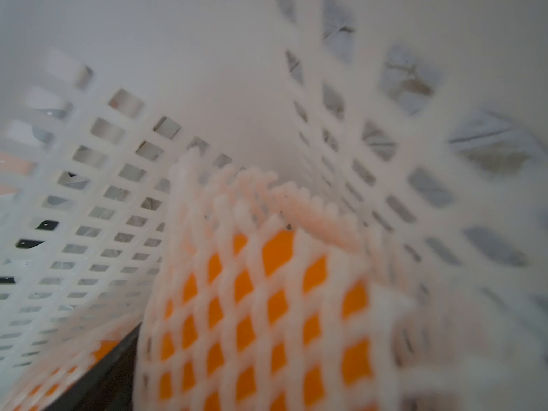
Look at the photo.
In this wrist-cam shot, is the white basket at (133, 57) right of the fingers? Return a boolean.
false
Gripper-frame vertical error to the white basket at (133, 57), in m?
0.091 metres up
